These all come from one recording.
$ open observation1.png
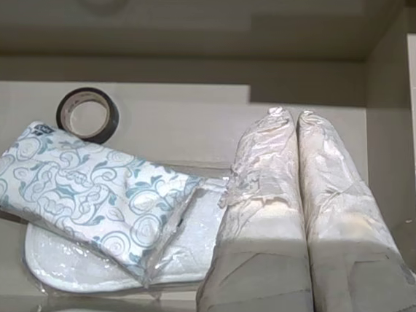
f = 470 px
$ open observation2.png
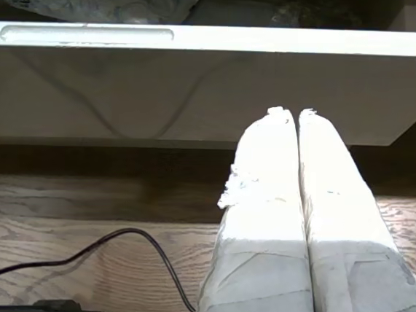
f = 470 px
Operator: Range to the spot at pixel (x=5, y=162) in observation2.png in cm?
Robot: 96.8 centimeters
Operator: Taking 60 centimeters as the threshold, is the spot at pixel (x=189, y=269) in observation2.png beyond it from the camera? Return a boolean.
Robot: true
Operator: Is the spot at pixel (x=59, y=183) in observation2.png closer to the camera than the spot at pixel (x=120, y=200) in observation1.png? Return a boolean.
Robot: false
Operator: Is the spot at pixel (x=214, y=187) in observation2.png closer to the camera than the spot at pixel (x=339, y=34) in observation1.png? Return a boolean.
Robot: false
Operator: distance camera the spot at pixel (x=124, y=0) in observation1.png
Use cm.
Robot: 42.3 centimeters
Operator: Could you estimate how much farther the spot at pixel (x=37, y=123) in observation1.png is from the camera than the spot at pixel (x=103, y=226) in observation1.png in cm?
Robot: 9.4 centimeters
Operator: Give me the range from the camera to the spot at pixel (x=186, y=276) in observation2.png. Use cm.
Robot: 89.0 centimeters
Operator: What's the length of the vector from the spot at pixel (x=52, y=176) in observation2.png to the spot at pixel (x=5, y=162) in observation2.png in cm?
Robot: 9.8 centimeters
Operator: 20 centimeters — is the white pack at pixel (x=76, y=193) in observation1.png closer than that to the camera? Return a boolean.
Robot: false
